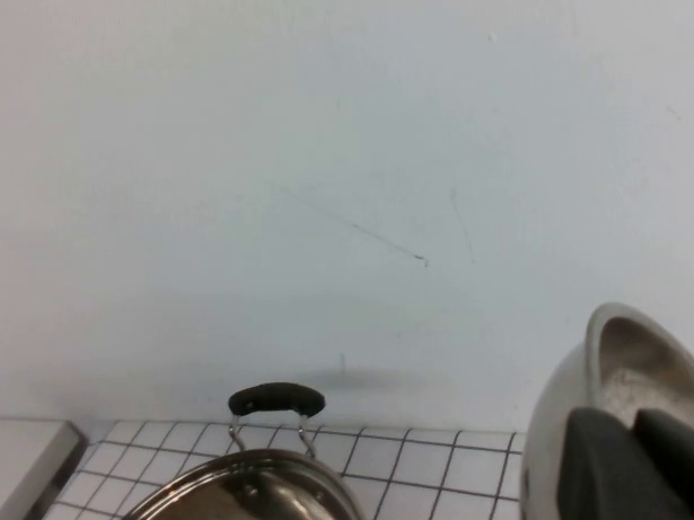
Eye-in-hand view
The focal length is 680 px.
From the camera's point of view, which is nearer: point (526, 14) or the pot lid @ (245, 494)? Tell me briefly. Of point (526, 14) and the pot lid @ (245, 494), the lower depth value goes to point (526, 14).
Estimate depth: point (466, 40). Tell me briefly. Measured from the camera, point (466, 40) is 37 cm away.
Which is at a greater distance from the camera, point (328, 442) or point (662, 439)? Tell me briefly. In this photo, of point (328, 442) and point (662, 439), the more distant one is point (328, 442).
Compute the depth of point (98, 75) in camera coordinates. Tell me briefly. The depth of point (98, 75) is 47 cm.
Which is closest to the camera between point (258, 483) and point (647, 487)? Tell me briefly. For point (258, 483) versus point (647, 487), closer to the camera is point (647, 487).
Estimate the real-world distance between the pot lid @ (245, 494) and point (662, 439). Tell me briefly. Measured in 3D, the distance from the pot lid @ (245, 494) to point (662, 439) is 42 cm.
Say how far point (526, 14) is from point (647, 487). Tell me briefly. A straight line from point (526, 14) to point (647, 487) would be 30 cm long.
